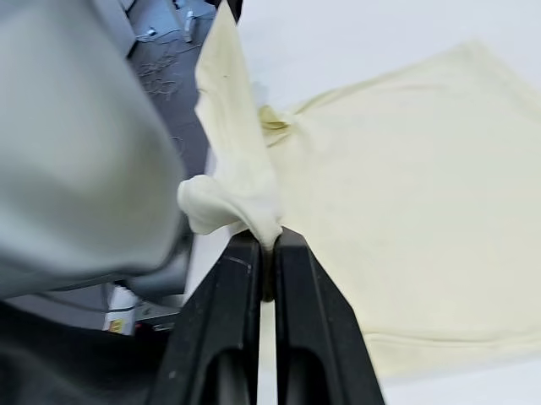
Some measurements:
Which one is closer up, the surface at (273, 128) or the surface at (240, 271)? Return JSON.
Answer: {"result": "surface at (240, 271)"}
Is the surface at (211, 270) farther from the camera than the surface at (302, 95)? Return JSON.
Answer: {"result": false}
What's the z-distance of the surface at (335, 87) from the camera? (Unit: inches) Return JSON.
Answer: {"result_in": 14.0}
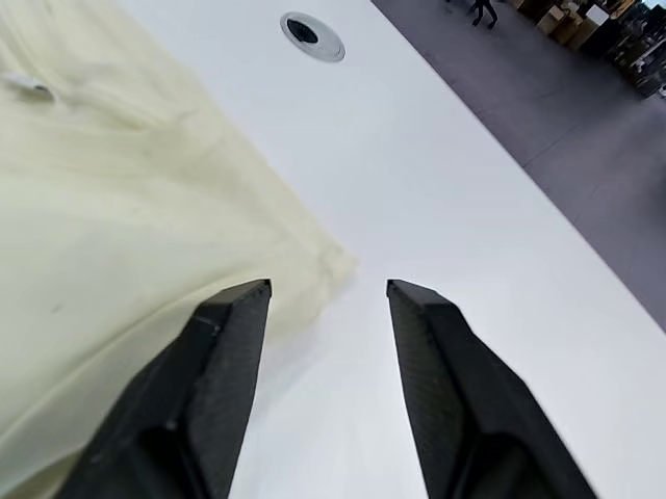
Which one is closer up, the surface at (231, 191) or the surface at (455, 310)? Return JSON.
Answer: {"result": "surface at (455, 310)"}
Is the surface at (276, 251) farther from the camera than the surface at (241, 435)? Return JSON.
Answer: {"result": true}
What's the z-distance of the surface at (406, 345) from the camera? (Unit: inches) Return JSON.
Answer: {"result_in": 3.2}
